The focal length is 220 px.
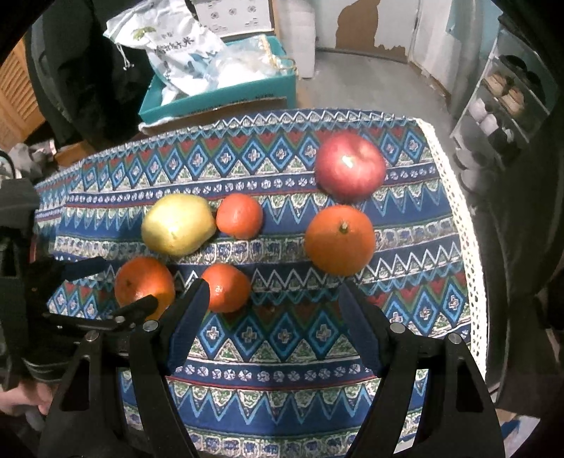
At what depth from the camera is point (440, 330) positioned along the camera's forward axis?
0.506 ft

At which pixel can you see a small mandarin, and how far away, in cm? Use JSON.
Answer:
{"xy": [227, 287], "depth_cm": 17.4}

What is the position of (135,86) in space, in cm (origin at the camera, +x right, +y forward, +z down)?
(-39.4, 43.0, -40.7)

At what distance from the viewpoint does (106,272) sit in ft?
0.727

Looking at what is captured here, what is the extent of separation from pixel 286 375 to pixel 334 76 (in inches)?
50.17

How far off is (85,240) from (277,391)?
0.320 metres

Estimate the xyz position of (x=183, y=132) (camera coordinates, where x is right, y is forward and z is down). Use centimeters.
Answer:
(-12.3, 26.4, -13.2)

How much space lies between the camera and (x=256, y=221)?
8.09 inches

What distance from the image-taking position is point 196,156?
0.857ft

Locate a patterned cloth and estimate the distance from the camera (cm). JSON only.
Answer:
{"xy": [247, 352], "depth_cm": 18.1}

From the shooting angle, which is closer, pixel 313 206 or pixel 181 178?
pixel 313 206

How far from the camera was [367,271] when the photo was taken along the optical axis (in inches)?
7.86

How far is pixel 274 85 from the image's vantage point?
14.70 inches

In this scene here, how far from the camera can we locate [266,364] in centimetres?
17.4

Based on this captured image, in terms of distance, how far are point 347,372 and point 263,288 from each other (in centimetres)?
11.8

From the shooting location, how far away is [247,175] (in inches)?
10.16

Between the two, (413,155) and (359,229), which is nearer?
(359,229)

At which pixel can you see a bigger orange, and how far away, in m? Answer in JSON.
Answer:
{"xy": [339, 240], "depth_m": 0.168}

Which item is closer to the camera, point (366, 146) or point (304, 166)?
point (366, 146)

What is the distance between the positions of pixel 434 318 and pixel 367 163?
0.171 meters
